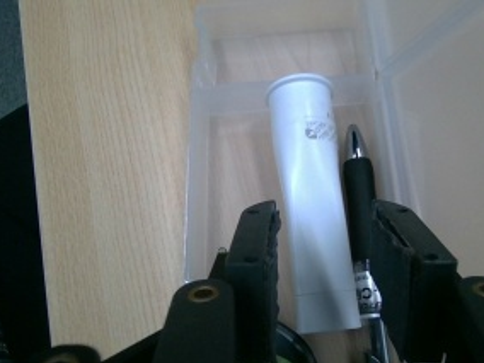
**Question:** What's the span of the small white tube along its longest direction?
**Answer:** Best guess, 88 mm.

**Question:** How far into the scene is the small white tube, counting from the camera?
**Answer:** It's 127 mm away.

